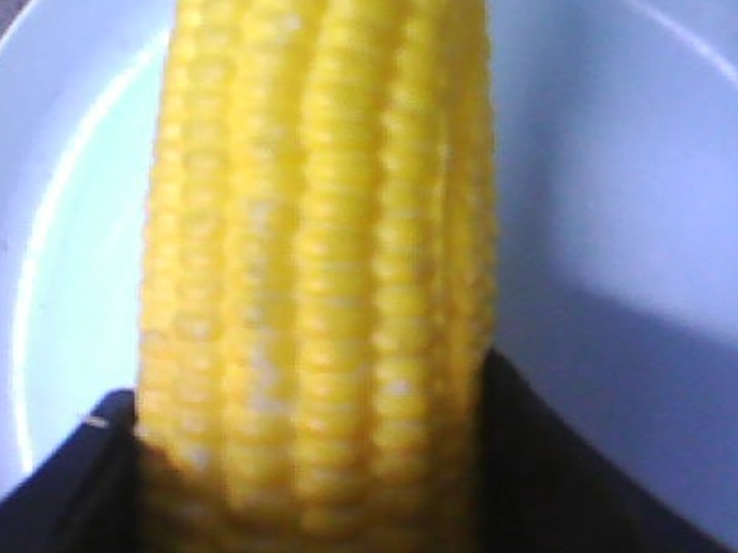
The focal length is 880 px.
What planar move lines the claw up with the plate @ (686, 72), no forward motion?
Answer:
right: 5.5 centimetres, then up: 4.3 centimetres
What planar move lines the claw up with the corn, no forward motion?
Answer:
left: 0.1 centimetres, then up: 3.0 centimetres
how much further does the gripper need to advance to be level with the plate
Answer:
around 3.5 centimetres
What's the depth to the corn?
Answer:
around 9.6 centimetres
